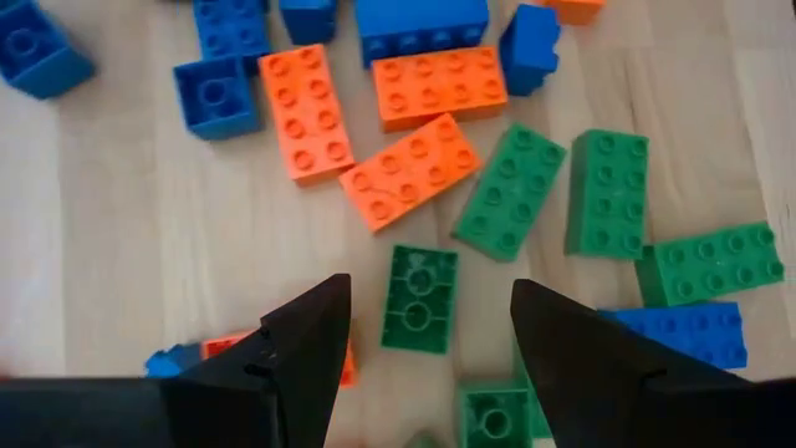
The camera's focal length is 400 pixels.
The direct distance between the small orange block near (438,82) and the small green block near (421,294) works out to 10.2 cm.
